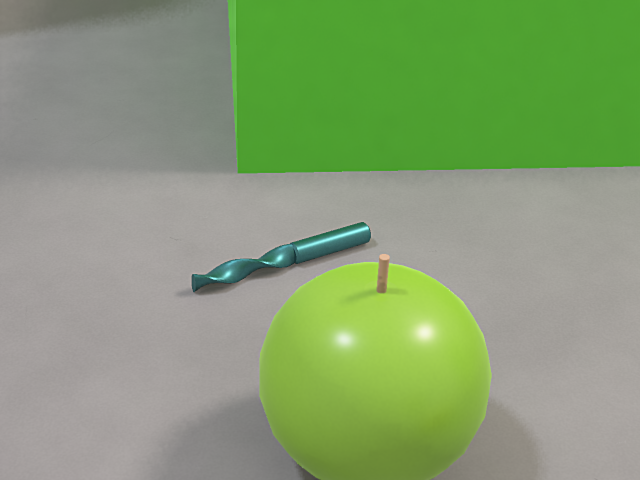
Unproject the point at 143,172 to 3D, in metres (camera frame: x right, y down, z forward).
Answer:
(-0.069, -0.026, 0.402)

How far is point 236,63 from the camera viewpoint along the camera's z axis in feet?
1.236

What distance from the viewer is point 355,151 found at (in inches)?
15.86

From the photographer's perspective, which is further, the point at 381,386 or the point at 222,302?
the point at 222,302

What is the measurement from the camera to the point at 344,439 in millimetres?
241

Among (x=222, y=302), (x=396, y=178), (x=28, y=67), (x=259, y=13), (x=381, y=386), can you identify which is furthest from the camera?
(x=28, y=67)

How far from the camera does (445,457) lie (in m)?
0.250

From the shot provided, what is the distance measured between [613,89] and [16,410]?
0.251 m

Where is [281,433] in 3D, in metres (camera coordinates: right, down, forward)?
(-0.010, 0.048, 0.254)

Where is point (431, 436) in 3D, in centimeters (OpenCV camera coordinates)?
(2.6, 4.7, 24.2)

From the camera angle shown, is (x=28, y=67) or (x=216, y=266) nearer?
(x=216, y=266)

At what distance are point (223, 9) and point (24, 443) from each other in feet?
1.040

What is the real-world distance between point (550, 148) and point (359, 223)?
0.097 meters

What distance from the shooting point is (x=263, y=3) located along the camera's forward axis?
36.5cm

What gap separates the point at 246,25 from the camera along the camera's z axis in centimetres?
36.9

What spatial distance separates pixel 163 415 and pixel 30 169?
0.150 meters

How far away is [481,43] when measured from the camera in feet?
1.252

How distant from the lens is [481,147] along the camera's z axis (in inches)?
16.04

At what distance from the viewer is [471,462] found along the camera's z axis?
0.281m

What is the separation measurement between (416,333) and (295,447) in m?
0.042

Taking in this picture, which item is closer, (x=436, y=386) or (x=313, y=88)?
(x=436, y=386)

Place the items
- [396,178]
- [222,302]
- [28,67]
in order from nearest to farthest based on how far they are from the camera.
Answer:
1. [222,302]
2. [396,178]
3. [28,67]

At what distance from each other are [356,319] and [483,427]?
0.230 feet
